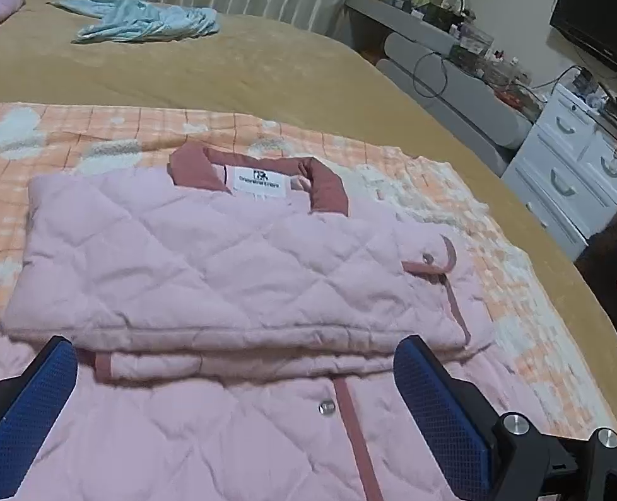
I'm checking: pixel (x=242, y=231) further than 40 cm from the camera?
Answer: No
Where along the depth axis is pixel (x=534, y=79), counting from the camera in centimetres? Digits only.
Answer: 170.2
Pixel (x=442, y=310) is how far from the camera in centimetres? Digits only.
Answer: 39.7
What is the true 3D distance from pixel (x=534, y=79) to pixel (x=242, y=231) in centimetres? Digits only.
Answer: 208.7
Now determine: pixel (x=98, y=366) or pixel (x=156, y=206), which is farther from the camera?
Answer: pixel (x=156, y=206)
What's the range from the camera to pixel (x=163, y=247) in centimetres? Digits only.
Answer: 29.9
